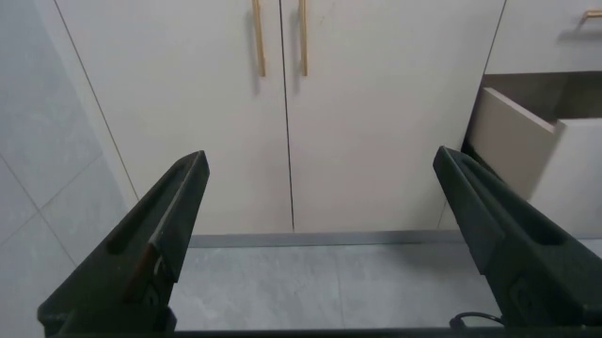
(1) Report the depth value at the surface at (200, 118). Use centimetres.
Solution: Roughly 63.1 centimetres from the viewpoint.
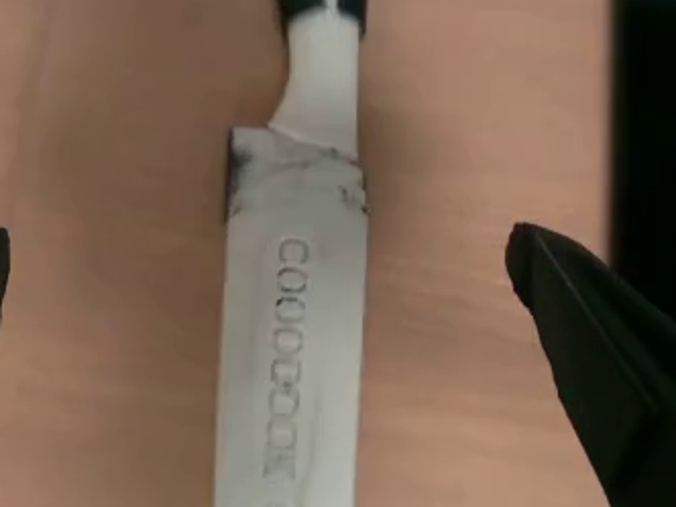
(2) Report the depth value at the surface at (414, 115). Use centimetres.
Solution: Roughly 21.6 centimetres from the viewpoint.
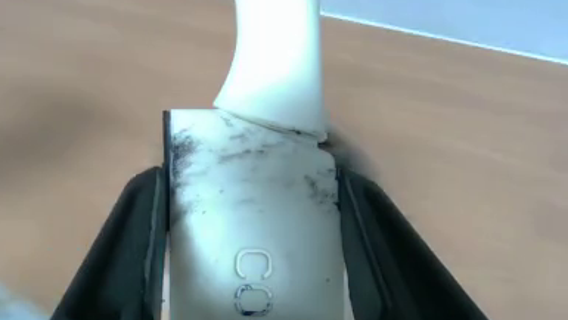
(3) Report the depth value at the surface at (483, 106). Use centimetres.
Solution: Roughly 61.2 centimetres from the viewpoint.
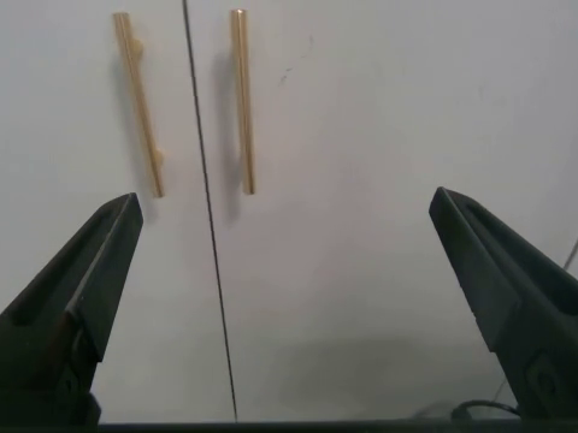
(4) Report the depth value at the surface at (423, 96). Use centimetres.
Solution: Roughly 30.8 centimetres from the viewpoint.
